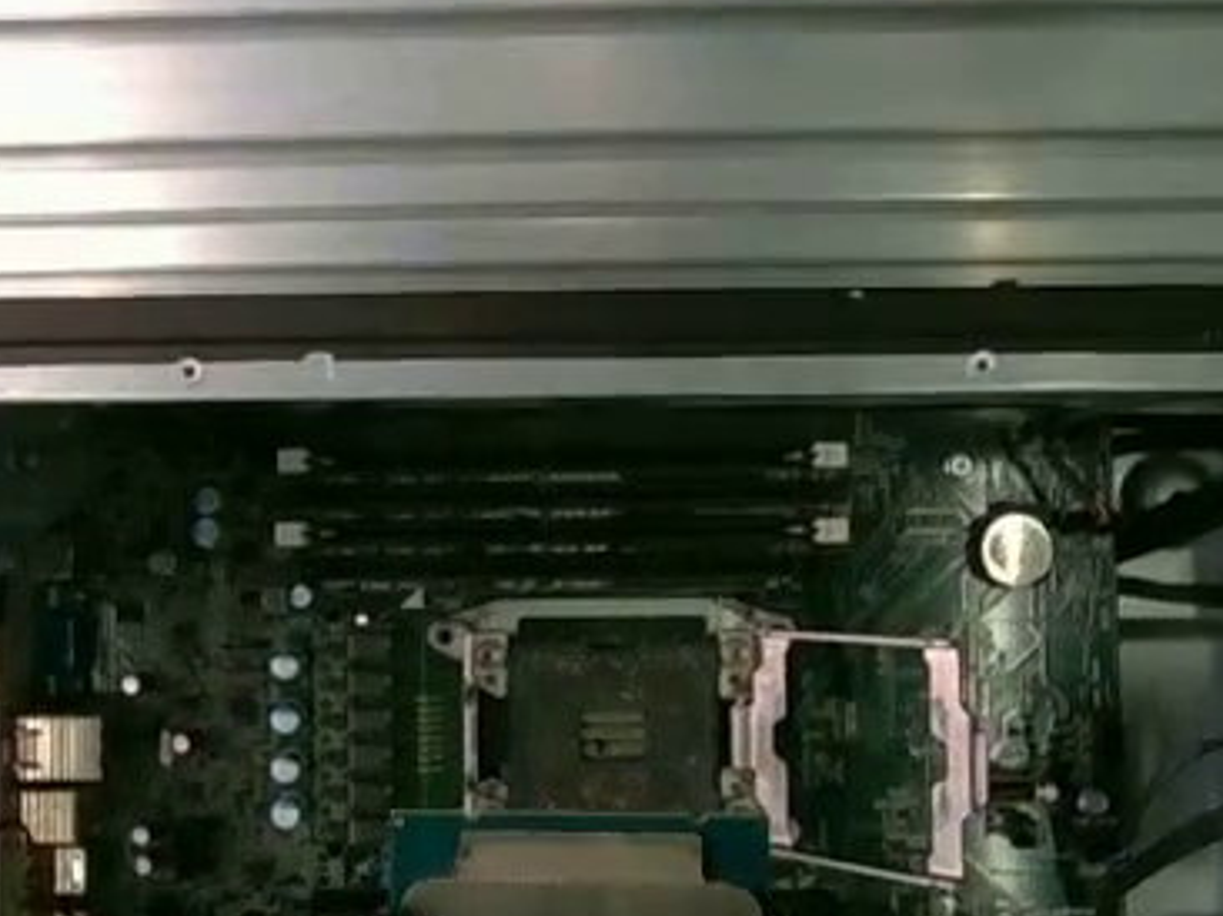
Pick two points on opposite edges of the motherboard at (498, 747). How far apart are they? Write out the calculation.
True span ≈ 30.2 cm
Edges: (15, 737), (1118, 760)
Span in pixels = √((1118 − 15)² + (760 − 737)²) = 1103 px
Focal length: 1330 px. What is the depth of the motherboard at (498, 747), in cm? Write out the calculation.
Depth = focal length × true span / span in pixels = 1330 × 30.2 / 1103 = 36.4 cm
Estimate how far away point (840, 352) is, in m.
0.229
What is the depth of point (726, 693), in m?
0.372
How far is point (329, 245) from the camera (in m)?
0.407
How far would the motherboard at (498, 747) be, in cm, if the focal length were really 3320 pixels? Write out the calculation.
Depth = focal length × true span / span in pixels = 3320 × 30.2 / 1103 = 90.9 cm
